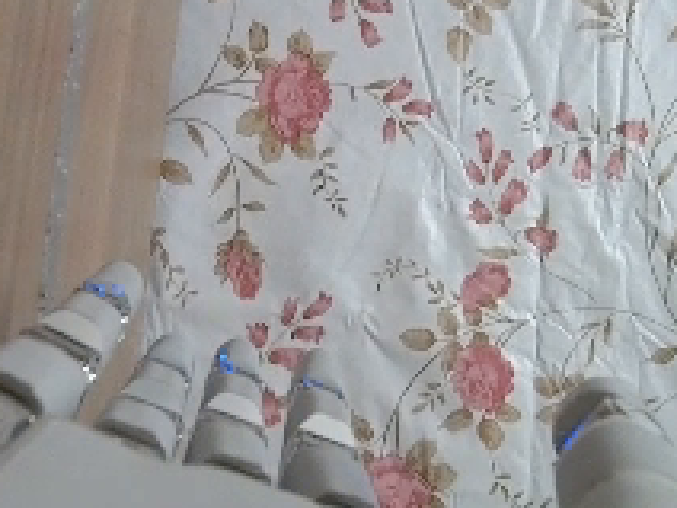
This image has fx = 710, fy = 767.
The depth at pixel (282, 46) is 546 mm.
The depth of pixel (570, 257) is 569 mm.
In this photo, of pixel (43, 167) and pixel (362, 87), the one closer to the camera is pixel (43, 167).
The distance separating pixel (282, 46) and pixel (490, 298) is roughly 237 mm.
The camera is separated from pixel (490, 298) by 556 mm.
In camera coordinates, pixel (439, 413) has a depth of 542 mm.
